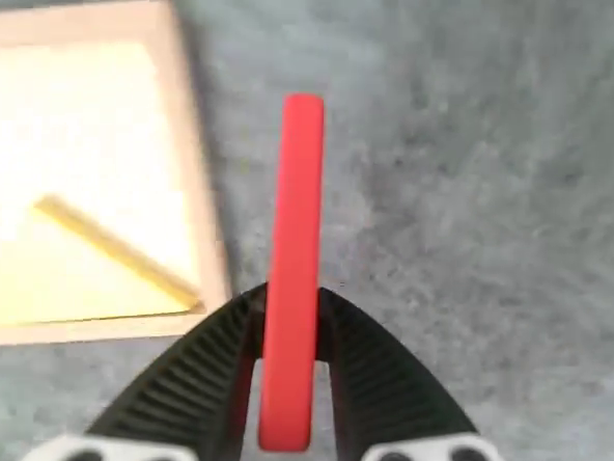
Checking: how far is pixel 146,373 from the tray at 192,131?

9.5 centimeters

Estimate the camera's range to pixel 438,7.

15.0 centimeters

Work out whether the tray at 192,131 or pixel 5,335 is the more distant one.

Pixel 5,335

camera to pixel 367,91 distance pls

16.1 centimeters

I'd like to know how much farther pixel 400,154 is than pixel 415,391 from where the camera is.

7.9 centimeters

